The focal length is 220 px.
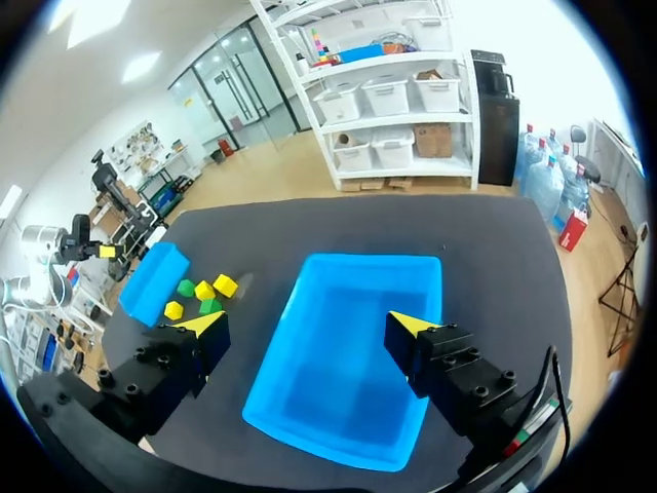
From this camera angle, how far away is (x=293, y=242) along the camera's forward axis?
0.435m

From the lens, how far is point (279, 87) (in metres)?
2.716

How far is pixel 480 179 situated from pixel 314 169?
1.592 metres

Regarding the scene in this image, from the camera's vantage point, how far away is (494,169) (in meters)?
1.087

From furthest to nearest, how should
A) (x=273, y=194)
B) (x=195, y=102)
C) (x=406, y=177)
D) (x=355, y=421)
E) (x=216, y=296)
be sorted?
1. (x=195, y=102)
2. (x=273, y=194)
3. (x=406, y=177)
4. (x=216, y=296)
5. (x=355, y=421)

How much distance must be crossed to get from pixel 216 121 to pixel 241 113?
0.714 meters

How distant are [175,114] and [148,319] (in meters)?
4.998

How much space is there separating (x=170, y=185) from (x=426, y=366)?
171.55 inches

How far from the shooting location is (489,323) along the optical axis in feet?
0.650

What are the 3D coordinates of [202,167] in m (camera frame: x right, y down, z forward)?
(-2.571, -1.641, 4.281)

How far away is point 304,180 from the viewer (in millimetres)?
2114

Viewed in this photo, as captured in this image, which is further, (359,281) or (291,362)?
(359,281)

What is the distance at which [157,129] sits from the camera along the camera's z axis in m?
3.191

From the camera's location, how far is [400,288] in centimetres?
26.7

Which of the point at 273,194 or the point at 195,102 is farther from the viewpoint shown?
the point at 195,102

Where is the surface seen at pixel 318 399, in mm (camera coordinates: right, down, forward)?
(4, 199, 218)

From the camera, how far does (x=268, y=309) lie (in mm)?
345

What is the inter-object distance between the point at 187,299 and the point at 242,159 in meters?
3.422

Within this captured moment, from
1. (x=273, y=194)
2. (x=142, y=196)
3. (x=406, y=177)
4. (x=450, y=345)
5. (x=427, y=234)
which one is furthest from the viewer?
(x=142, y=196)

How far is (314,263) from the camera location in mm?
285

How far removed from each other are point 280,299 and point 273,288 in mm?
31

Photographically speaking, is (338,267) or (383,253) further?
(383,253)

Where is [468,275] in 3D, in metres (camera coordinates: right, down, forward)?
(0.220, 0.052, 0.253)
